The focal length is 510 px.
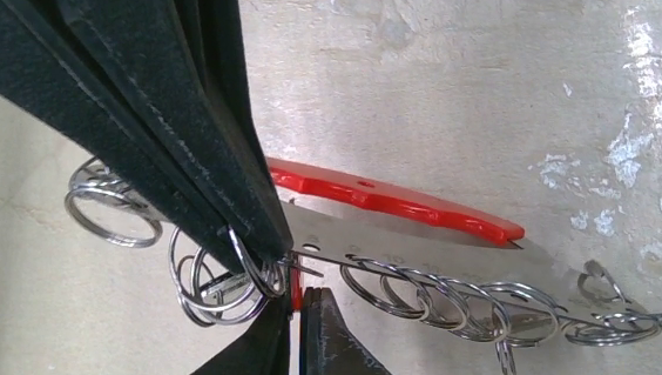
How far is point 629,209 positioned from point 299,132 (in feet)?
0.43

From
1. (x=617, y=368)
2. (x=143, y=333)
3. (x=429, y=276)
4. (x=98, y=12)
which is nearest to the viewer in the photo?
(x=98, y=12)

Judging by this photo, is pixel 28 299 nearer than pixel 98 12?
No

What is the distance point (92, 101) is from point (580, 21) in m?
0.18

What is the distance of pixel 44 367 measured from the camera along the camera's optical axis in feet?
0.81

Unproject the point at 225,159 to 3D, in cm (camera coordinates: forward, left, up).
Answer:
(8.2, 1.7, 0.4)

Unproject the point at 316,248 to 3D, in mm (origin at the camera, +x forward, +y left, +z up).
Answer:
(127, 4, -16)

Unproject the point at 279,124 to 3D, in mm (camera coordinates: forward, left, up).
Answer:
(229, 23, 28)

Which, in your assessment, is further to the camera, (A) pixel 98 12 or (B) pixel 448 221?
(B) pixel 448 221

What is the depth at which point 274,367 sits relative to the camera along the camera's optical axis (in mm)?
90

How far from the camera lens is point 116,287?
0.793 ft

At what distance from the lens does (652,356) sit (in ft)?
0.53

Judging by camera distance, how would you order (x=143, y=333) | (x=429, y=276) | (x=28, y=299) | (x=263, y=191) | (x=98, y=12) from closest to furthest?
(x=98, y=12) < (x=263, y=191) < (x=429, y=276) < (x=143, y=333) < (x=28, y=299)

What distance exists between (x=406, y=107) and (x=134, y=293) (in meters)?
0.15

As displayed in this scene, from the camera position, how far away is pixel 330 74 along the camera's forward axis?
0.23 m

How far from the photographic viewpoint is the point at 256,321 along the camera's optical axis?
0.11m

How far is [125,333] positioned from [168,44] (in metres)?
0.20

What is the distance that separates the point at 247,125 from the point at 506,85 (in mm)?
131

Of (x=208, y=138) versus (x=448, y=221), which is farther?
(x=448, y=221)

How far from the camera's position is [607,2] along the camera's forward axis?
0.19 m

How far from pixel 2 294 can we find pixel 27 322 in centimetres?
2.5

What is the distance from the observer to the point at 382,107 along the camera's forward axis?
0.701ft

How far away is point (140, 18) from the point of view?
0.216 ft
